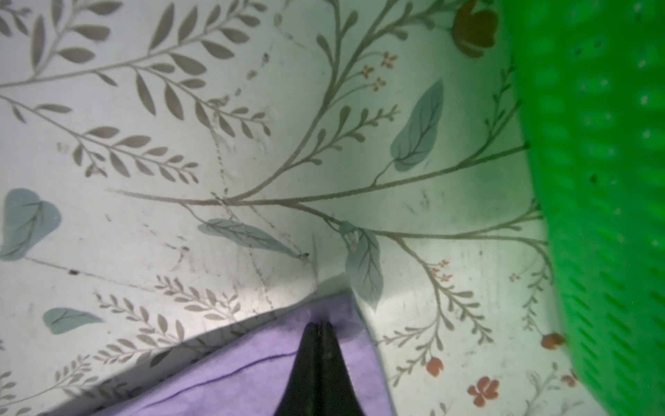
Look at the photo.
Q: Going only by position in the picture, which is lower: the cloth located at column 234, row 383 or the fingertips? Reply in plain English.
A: The cloth located at column 234, row 383 is lower in the picture.
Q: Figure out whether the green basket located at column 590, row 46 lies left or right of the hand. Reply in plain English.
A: Right, as far as I can tell.
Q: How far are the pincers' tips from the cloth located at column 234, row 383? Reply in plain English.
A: I'd put it at 0.049m.
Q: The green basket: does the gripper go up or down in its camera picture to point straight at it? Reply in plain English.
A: It's up.
